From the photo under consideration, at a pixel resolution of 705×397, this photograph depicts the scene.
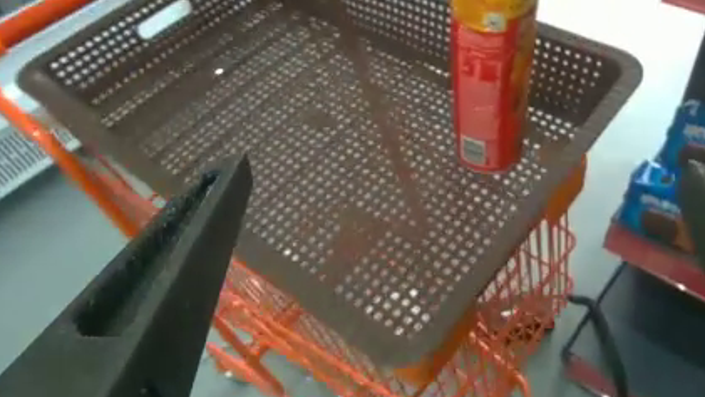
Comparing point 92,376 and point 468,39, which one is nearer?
point 92,376

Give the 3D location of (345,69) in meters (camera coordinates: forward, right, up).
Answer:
(0.654, -0.005, 0.150)

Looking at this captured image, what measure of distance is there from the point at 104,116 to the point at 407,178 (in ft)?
1.237

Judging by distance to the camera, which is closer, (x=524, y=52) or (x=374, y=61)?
(x=524, y=52)

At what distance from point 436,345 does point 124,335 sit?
0.335 m

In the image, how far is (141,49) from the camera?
70.5 centimetres

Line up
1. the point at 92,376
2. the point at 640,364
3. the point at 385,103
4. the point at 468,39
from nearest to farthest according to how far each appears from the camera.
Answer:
the point at 92,376
the point at 468,39
the point at 385,103
the point at 640,364

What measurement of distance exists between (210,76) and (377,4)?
0.222 metres

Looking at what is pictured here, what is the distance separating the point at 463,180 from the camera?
535mm

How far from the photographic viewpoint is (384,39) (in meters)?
0.667

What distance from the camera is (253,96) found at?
2.183ft

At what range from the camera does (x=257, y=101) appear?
660mm

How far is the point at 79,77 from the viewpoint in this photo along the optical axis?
2.223 ft

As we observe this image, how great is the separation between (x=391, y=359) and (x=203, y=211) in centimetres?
30.4

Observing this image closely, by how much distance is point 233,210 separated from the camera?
0.125 meters

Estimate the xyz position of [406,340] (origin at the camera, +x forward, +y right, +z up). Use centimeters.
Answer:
(39.6, 4.0, -10.4)

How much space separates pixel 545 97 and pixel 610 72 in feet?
0.257

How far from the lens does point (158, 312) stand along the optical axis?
88 mm

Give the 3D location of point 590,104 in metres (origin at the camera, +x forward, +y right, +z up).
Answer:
(0.518, 0.235, 0.092)

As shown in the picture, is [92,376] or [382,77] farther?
[382,77]

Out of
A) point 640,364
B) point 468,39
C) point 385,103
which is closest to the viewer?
point 468,39

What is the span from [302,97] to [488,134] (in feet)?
0.797

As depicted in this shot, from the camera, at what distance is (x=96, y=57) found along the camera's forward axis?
0.681 meters
